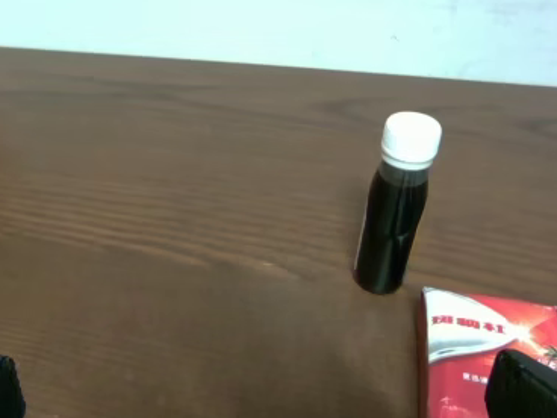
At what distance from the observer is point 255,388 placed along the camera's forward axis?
0.871ft

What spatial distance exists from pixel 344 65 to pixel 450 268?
0.331 meters

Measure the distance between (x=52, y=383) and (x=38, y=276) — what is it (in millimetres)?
88

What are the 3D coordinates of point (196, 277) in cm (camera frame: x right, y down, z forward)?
(-5.6, 4.6, 32.6)

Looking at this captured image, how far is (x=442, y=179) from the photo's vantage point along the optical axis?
0.425 m

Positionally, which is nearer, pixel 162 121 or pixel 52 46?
pixel 162 121

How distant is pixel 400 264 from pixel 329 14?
35.5 centimetres

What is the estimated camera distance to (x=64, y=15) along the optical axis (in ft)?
1.981

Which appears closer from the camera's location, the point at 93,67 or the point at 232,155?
the point at 232,155

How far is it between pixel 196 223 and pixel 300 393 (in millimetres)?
155

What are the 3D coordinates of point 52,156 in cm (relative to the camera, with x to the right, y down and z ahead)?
(-20.7, -4.8, 43.5)

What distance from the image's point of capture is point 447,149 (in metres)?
0.466

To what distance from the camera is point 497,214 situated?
391mm

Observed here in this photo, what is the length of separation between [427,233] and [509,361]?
28.7 cm

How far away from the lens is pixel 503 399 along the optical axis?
93 millimetres

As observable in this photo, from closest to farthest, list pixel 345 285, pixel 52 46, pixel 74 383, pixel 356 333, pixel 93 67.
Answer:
pixel 74 383 → pixel 356 333 → pixel 345 285 → pixel 93 67 → pixel 52 46

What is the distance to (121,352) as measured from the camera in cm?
27.9

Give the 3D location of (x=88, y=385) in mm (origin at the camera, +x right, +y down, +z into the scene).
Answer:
(-104, 96, 261)

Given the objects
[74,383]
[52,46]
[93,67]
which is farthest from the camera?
[52,46]

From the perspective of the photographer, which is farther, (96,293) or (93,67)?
(93,67)

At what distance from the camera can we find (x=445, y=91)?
0.562 m

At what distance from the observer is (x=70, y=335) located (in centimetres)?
28.6

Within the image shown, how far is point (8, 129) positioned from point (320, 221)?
329 millimetres
